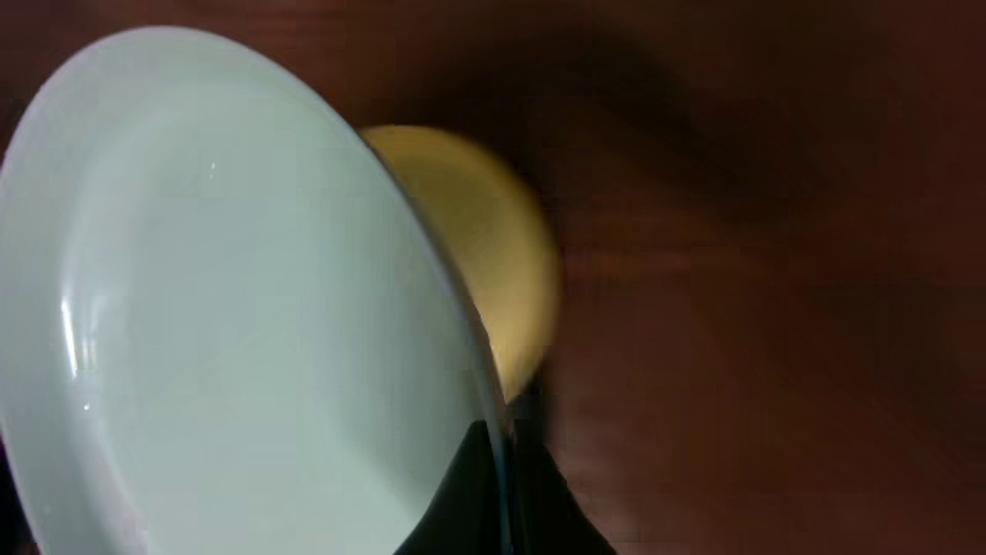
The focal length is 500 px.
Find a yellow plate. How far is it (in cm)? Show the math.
Position in the image: (470, 195)
Edge pixels: (427, 129), (546, 347)
Apparent size = sqrt((546 - 427)^2 + (347 - 129)^2) = 248 px
Actual size: about 15.1 cm
Depth = focal length * actual size / apparent size = 500 * 15.1 / 248 = 30.4 cm
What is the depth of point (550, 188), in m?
0.329
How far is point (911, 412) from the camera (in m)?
0.282
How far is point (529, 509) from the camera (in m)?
0.062
